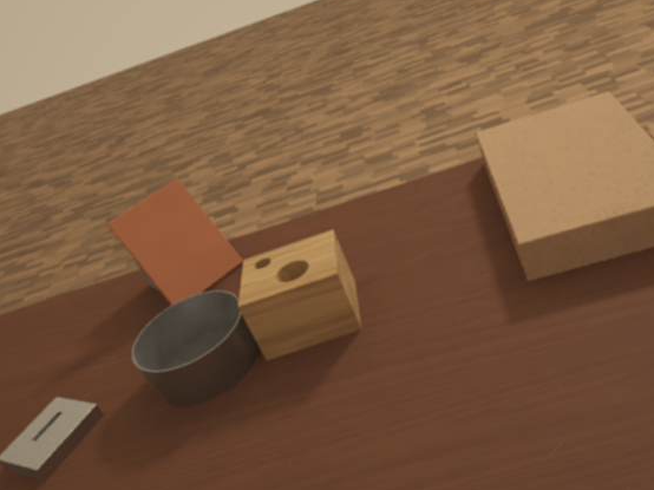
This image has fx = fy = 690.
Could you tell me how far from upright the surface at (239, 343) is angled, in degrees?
3
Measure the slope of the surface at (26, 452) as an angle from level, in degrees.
0
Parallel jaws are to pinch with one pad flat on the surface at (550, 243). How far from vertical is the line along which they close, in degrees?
90
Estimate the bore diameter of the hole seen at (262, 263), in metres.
0.014
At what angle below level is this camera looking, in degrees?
29
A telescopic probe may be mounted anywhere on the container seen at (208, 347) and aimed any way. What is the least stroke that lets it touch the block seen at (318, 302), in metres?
0.005
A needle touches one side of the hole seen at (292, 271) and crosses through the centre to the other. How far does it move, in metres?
0.026
